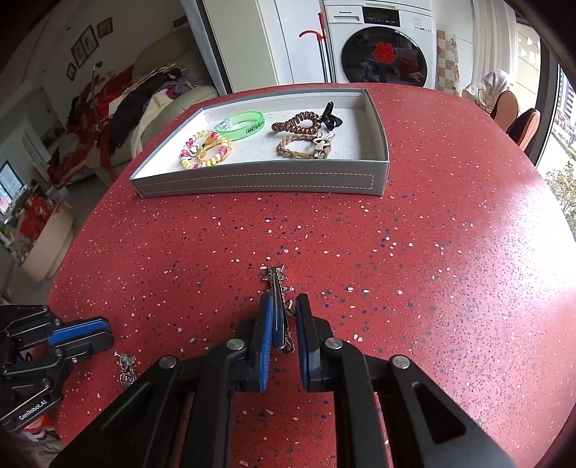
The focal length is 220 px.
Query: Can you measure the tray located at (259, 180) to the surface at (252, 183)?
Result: 0.009 m
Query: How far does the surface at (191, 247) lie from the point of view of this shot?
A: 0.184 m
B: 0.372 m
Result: A
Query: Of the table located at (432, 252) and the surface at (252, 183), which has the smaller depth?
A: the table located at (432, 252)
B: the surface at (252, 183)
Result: A
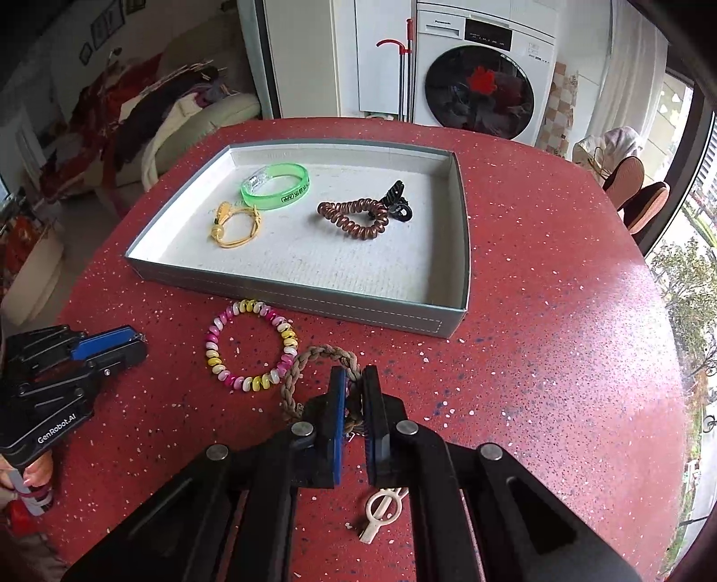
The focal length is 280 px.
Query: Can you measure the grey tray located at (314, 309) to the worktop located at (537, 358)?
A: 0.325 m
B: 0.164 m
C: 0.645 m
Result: B
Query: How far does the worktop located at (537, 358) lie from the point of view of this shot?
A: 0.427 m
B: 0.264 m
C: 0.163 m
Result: C
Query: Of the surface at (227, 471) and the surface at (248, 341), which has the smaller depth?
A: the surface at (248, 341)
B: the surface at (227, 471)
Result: B
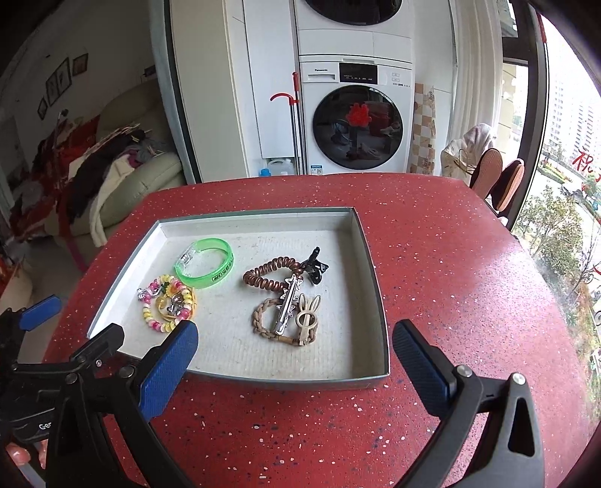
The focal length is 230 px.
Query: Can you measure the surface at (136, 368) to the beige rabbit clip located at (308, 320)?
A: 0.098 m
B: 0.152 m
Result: B
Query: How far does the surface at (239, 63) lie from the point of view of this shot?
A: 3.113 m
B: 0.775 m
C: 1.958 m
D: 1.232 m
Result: B
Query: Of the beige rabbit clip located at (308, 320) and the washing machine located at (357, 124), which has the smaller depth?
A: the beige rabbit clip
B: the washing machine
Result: A
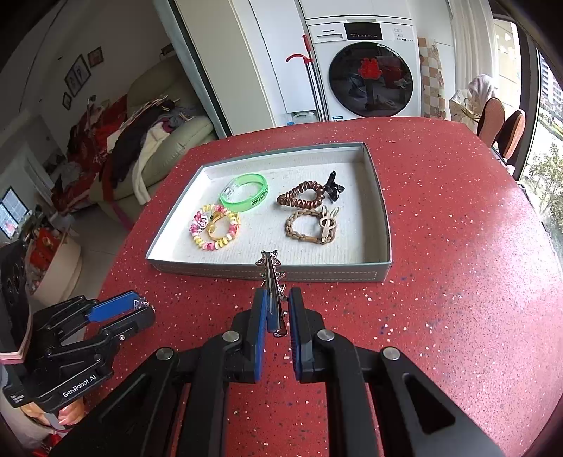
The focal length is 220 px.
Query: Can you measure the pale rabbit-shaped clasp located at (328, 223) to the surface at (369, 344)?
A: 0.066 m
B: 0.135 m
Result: B
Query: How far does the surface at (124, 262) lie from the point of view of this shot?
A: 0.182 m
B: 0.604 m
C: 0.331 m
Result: C
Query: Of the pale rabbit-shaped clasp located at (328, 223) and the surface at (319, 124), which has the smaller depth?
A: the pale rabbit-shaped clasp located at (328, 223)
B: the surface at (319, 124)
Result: A
